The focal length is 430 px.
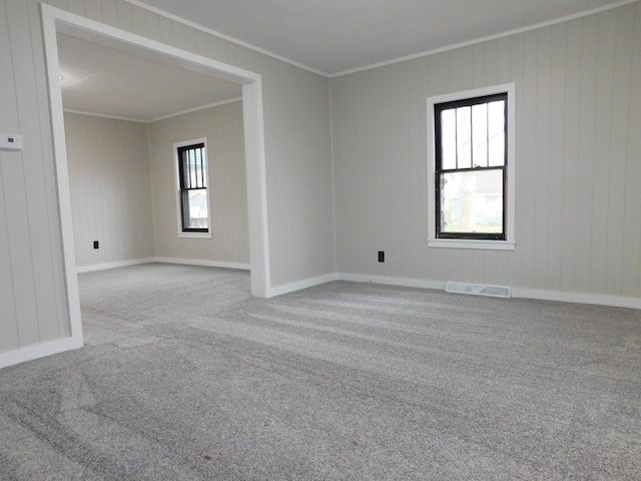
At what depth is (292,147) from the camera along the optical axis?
4879mm

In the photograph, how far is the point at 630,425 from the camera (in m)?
1.82

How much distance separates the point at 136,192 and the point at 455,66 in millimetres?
5833

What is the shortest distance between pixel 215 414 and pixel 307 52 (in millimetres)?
3791

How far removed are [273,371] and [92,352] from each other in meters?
1.35

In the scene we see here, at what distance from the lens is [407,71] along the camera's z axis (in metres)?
4.75

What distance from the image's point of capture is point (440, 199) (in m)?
4.70

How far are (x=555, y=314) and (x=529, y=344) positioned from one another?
0.91 m

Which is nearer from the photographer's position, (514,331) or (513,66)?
(514,331)

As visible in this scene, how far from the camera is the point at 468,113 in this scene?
4465mm

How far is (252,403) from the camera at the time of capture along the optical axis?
2115mm

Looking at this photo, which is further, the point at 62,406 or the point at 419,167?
the point at 419,167

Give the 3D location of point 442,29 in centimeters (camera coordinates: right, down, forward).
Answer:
(114, -198, 401)

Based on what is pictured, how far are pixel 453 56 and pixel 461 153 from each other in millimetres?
1005

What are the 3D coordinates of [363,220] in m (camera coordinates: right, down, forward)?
(0.52, -0.24, 5.25)

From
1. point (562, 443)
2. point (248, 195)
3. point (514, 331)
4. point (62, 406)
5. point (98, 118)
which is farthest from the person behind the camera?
point (98, 118)

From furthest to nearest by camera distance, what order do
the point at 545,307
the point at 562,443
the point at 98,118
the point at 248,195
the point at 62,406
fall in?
1. the point at 98,118
2. the point at 248,195
3. the point at 545,307
4. the point at 62,406
5. the point at 562,443

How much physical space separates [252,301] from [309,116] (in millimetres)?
2294

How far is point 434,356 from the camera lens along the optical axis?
2.70m

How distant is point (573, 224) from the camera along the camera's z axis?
3.93 metres

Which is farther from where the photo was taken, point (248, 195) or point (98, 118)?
point (98, 118)

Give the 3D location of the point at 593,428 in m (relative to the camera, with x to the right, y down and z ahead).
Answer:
(1.15, 0.79, 1.81)

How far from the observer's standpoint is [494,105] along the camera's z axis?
431 centimetres
